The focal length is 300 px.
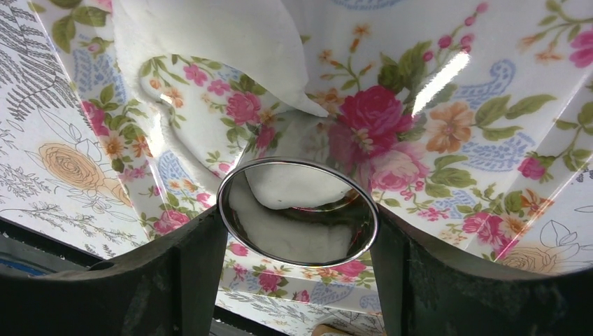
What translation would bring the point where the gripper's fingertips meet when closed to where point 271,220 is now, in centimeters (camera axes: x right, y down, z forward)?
(-1.4, 0.8, 1.0)

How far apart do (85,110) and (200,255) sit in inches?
3.82

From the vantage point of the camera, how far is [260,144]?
0.122 metres

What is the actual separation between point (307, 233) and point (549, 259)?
0.497ft

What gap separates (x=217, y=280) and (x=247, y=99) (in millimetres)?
80

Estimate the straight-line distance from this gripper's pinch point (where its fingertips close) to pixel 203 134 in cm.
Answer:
6.0

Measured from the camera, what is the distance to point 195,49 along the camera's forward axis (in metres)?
0.120

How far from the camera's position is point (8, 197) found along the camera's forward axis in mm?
228

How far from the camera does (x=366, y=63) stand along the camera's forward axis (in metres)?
0.116

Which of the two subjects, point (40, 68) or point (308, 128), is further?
point (40, 68)

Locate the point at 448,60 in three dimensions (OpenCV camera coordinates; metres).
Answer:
(0.055, -0.041, 0.111)

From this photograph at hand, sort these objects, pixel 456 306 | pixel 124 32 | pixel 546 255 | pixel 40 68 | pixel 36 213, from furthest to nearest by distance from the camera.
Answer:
pixel 36 213 > pixel 546 255 > pixel 40 68 > pixel 124 32 > pixel 456 306

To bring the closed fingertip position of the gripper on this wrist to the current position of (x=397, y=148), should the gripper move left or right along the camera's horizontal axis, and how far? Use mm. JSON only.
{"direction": "right", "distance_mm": 46}

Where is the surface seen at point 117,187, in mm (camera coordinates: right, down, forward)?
(-120, 10, 199)

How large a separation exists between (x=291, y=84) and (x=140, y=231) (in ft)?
0.592

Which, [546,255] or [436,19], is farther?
[546,255]

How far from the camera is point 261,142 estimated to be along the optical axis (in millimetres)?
123

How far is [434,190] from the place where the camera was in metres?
0.154

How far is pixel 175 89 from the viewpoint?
138mm

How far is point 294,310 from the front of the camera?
0.936 feet

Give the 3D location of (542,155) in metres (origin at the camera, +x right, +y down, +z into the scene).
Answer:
(0.105, -0.007, 0.129)

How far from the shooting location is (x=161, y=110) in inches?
5.75

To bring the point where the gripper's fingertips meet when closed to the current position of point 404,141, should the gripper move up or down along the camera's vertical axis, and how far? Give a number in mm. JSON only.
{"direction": "up", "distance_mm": 32}

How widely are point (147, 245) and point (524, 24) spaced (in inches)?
5.63

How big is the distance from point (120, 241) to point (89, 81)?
156 mm

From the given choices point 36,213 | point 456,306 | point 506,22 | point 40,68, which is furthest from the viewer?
point 36,213

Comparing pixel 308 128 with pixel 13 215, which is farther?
pixel 13 215
